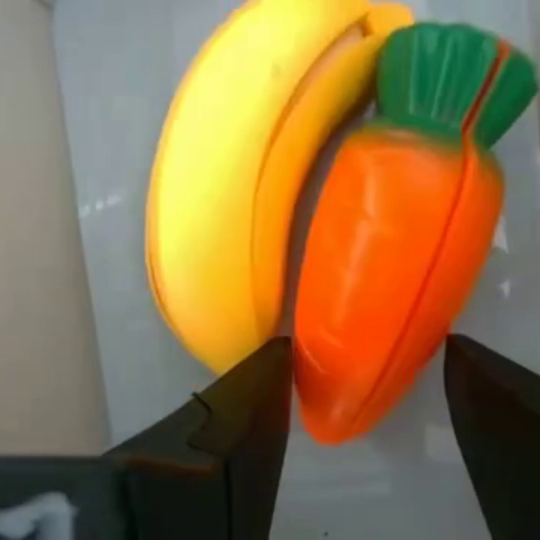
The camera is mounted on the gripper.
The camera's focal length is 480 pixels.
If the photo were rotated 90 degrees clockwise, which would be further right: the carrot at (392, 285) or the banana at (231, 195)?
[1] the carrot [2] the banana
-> 2
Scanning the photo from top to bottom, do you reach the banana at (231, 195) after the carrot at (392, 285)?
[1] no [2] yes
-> 1
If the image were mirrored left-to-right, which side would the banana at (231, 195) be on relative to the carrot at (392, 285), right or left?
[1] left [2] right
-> 2
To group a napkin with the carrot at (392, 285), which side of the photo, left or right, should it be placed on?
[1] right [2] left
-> 1
